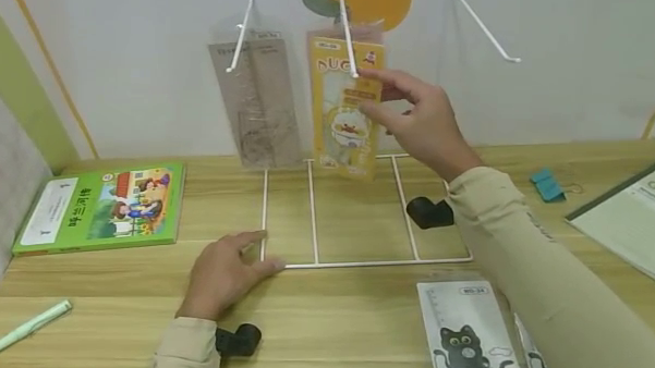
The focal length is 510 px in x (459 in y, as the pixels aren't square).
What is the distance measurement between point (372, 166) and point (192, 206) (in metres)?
0.268

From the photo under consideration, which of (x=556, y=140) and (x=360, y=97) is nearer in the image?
(x=360, y=97)

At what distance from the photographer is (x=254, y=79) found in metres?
0.566

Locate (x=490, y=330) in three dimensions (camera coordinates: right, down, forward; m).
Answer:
(0.166, 0.167, 0.562)

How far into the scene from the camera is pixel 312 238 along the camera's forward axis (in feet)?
2.186

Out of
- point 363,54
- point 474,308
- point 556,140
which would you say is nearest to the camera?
point 363,54

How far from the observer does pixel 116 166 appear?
764 millimetres

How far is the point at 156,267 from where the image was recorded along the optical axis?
633 millimetres

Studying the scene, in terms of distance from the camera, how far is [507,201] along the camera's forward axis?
0.455m

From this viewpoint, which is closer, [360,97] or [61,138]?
[360,97]

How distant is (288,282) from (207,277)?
0.112 metres

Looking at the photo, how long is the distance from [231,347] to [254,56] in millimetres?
338

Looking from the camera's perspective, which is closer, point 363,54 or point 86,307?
point 363,54

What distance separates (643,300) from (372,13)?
1.494 ft

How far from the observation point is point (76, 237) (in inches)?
25.85

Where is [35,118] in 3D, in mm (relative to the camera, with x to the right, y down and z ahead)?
(-400, -99, 656)

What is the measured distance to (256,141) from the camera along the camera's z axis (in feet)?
2.110

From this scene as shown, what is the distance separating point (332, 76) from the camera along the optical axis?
0.563 m

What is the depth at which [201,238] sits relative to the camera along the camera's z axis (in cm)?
66.5

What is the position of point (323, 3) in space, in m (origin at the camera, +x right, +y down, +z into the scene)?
(-0.004, -0.243, 0.601)

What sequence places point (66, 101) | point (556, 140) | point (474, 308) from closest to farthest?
point (474, 308), point (66, 101), point (556, 140)

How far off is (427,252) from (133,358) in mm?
366

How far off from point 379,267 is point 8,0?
0.537 metres
